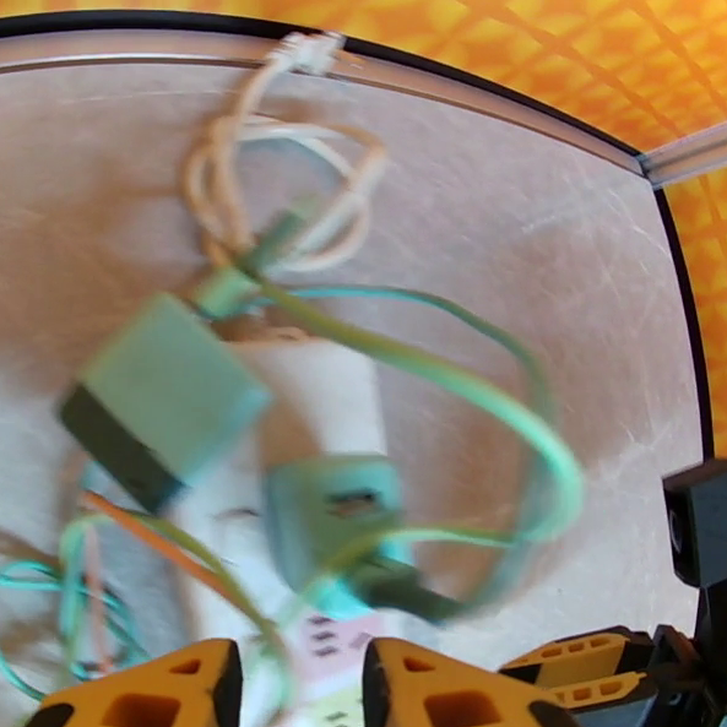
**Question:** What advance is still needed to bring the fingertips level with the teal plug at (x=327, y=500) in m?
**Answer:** around 0.060 meters

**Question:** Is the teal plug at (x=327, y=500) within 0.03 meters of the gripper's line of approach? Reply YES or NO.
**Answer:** YES

